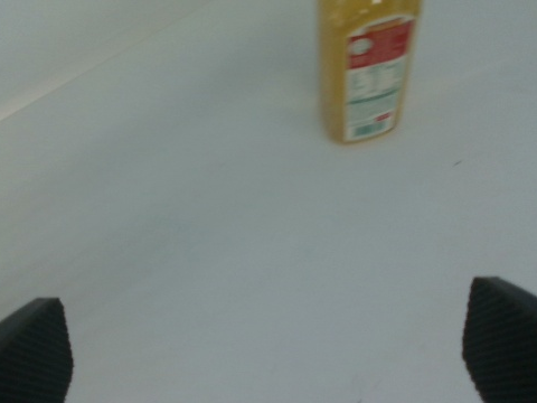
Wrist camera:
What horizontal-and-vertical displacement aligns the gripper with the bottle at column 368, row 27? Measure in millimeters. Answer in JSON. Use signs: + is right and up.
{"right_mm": 73, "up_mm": 55}
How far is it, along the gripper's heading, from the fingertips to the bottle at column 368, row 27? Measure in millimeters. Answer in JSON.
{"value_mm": 229}
